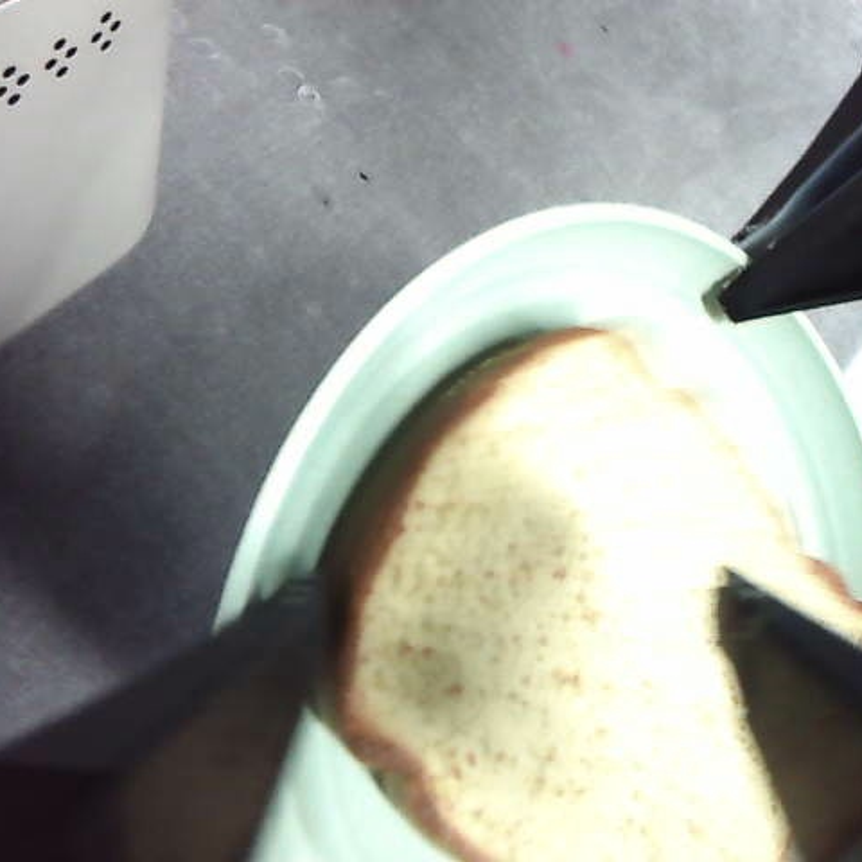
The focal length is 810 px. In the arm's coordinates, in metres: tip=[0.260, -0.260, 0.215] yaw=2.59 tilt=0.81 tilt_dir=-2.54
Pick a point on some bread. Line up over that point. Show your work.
Bread: at (564, 593)
Where the gripper would land: (512, 600)
Error right in the picture: about 0.010 m
Error up in the picture: about 0.001 m
Picture right, in the arm's axes = (cos(yaw), sin(yaw)) = (cos(2.59), sin(2.59)) = (-0.852, 0.524)
Picture up, in the arm's axes = (-sin(yaw), cos(yaw)) = (-0.524, -0.852)
Move = error right * picture right + error up * picture up = 0.010 * (-0.852, 0.524) + 0.001 * (-0.524, -0.852) = (-0.009, 0.004) m
Goal = tip + move = (0.260, -0.260) + (-0.009, 0.004) = (0.251, -0.256) m
Distance to move = sqrt((-0.009)^2 + 0.004^2) = 0.010 m
Lined up already (within 0.02 m)? 0.010 < 0.02, so yes
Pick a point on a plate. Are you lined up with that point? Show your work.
Plate: at (474, 286)
Where the gripper would land: (512, 600)
Error right in the picture: about -0.011 m
Error up in the picture: about 0.052 m
Picture right, in the arm's axes = (cos(yaw), sin(yaw)) = (cos(2.59), sin(2.59)) = (-0.852, 0.524)
Picture up, in the arm's axes = (-sin(yaw), cos(yaw)) = (-0.524, -0.852)
Move = error right * picture right + error up * picture up = -0.011 * (-0.852, 0.524) + 0.052 * (-0.524, -0.852) = (-0.018, -0.050) m
Goal = tip + move = (0.260, -0.260) + (-0.018, -0.050) = (0.242, -0.310) m
Distance to move = sqrt((-0.018)^2 + (-0.050)^2) = 0.053 m
Lined up (within 0.02 m)? 0.053 >= 0.02, so no
